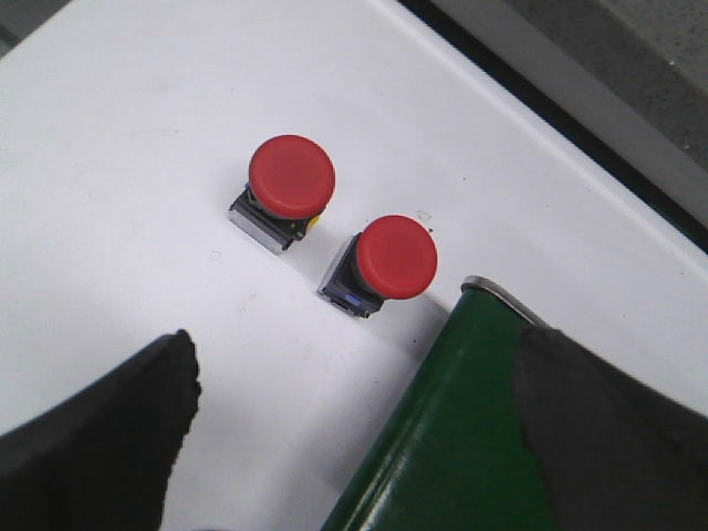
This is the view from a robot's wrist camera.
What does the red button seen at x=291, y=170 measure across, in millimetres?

38 millimetres

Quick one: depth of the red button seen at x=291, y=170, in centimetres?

23.8 centimetres

